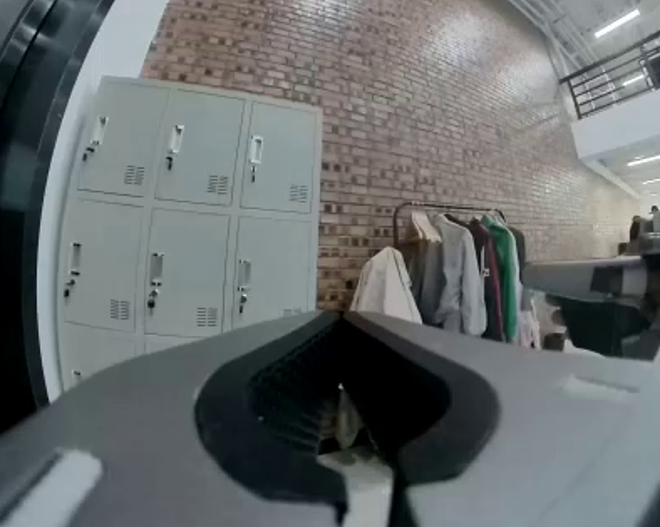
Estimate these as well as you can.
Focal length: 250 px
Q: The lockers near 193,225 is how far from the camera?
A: Estimated at 0.75 m.
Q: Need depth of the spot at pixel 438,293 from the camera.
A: Depth: 1.23 m.
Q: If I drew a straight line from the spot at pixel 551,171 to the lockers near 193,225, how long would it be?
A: I'd say 3.29 m.
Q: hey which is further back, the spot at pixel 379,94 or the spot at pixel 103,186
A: The spot at pixel 379,94, by depth.
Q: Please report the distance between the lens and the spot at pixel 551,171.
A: Roughly 2.14 m.
